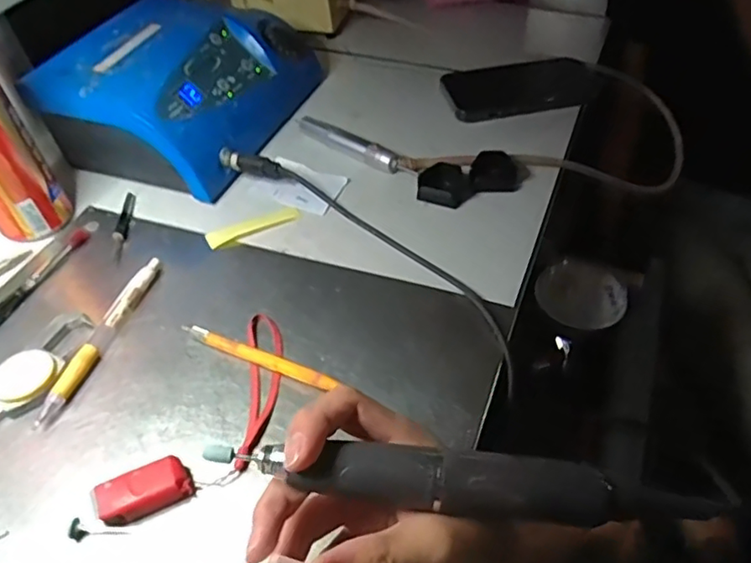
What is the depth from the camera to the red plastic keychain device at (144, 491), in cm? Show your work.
Edges: (96, 511), (190, 472)
Actual span across the view ≈ 5.4 cm
Apparent span = √((190 - 96)² + (511 - 472)²) = 102 px
Focal length ≈ 590 px
Depth = focal length × actual span / apparent span = 590 × 5.4 / 102 = 31.2 cm
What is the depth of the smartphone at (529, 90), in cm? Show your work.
Edges: (446, 98), (598, 78)
Actual span across the view ≈ 15.1 cm
Apparent span = √((598 - 446)² + (98 - 78)²) = 153 px
Depth = focal length × actual span / apparent span = 590 × 15.1 / 153 = 58.2 cm
